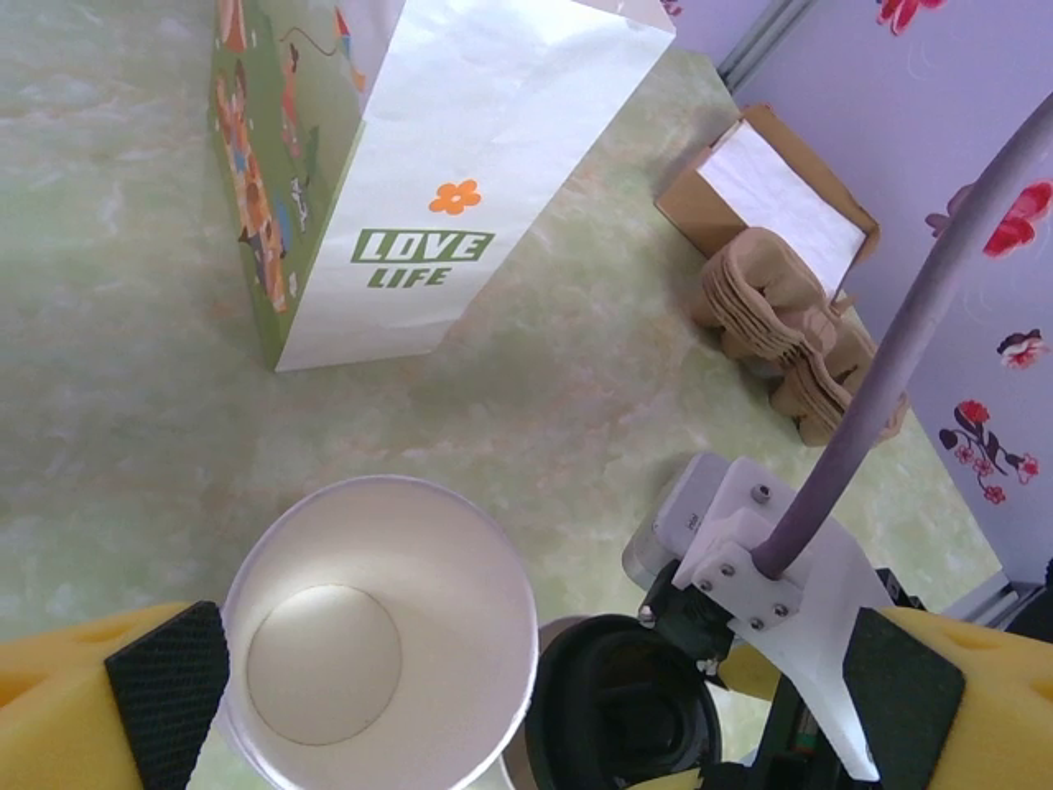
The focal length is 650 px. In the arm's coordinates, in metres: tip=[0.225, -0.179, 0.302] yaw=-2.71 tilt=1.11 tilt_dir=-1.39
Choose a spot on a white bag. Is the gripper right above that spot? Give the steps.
White bag: pixel (477, 165)
Where the gripper would land: (304, 702)
Error right in the image: about 0.020 m
Error up in the image: about 0.210 m
Image right, in the arm's axes = (cos(yaw), sin(yaw)) = (cos(-2.71), sin(-2.71)) = (-0.908, -0.418)
Image up, in the arm's axes = (-sin(yaw), cos(yaw)) = (0.418, -0.908)
Move = error right * image right + error up * image up = 0.020 * (-0.908, -0.418) + 0.210 * (0.418, -0.908) = (0.070, -0.199) m
Target = tip + move = (0.225, -0.179) + (0.070, -0.199) = (0.295, -0.378) m
Distance to move = sqrt(0.070^2 + (-0.199)^2) = 0.211 m
Lined up (within 0.02 m)? 0.211 >= 0.02, so no
